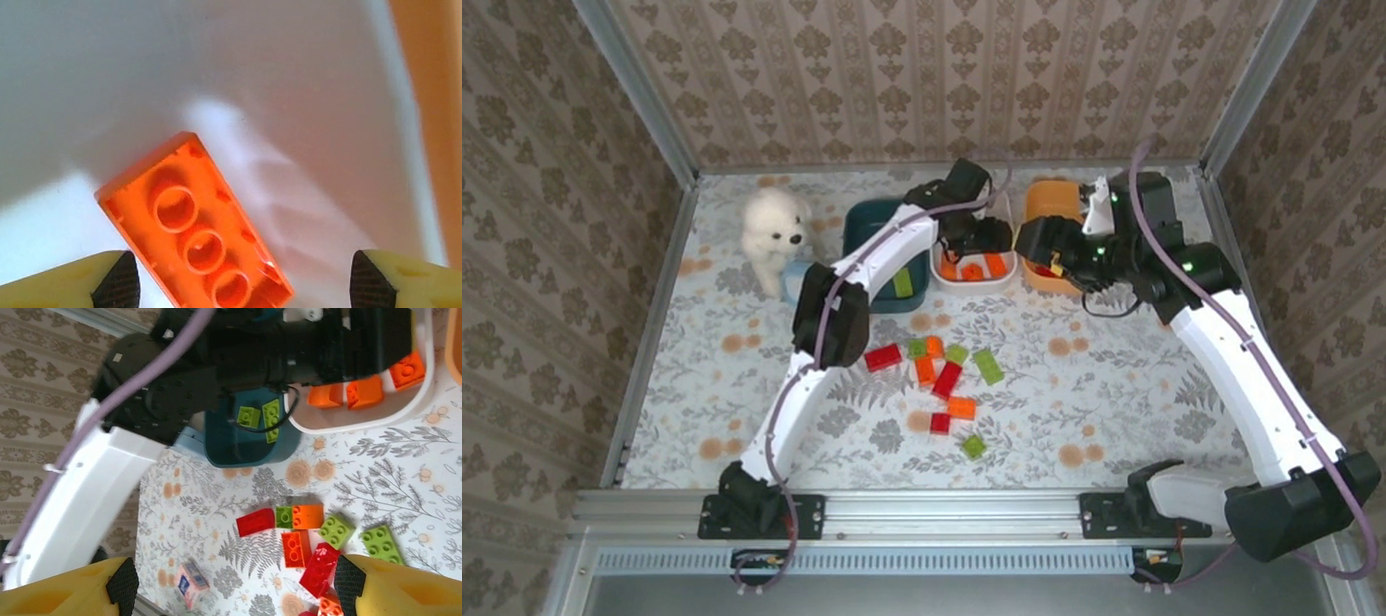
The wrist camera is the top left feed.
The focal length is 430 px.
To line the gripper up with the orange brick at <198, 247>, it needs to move 1.3 centimetres to the left.
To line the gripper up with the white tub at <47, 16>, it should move 5.2 centimetres to the left and 4.6 centimetres up.
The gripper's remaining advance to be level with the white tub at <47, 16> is 4.3 centimetres.
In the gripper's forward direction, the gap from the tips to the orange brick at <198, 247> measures 2.6 centimetres.
